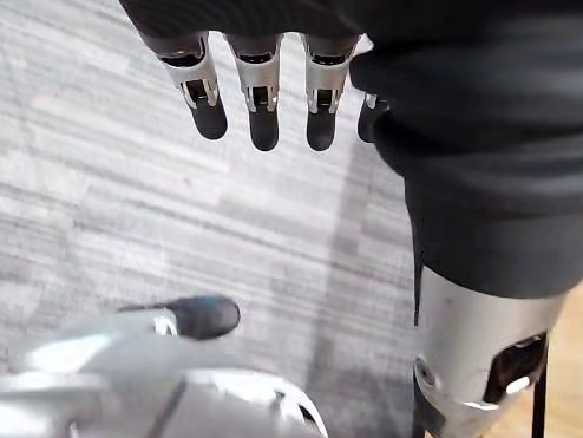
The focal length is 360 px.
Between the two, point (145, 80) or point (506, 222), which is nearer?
point (506, 222)

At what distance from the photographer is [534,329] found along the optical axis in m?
0.074

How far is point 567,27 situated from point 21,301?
65.7 centimetres

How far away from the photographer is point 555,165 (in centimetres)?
5.3

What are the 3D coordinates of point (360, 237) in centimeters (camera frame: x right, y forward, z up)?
(13.7, 70.0, -3.8)

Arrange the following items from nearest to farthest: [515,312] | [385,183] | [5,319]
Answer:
1. [515,312]
2. [5,319]
3. [385,183]

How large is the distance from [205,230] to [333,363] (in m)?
0.328

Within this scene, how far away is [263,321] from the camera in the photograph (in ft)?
2.008

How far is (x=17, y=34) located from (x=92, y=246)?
1.204ft

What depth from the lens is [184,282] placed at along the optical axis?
0.589 metres

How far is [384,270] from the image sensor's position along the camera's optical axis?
70.3 centimetres

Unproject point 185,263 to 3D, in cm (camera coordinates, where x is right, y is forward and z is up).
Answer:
(-17.5, 59.5, -7.5)

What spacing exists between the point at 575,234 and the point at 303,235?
60.5cm

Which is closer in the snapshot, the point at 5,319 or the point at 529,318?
the point at 529,318

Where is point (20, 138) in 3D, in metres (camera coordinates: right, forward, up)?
(-0.417, 0.569, 0.123)

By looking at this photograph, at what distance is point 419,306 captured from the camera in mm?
90

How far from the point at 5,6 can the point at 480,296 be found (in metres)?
0.818

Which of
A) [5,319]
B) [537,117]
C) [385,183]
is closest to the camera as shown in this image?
[537,117]

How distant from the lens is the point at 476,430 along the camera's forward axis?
10.4 cm

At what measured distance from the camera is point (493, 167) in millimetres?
56

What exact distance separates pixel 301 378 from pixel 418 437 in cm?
27.1

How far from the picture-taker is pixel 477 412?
0.309 ft

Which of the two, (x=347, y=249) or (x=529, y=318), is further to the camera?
(x=347, y=249)
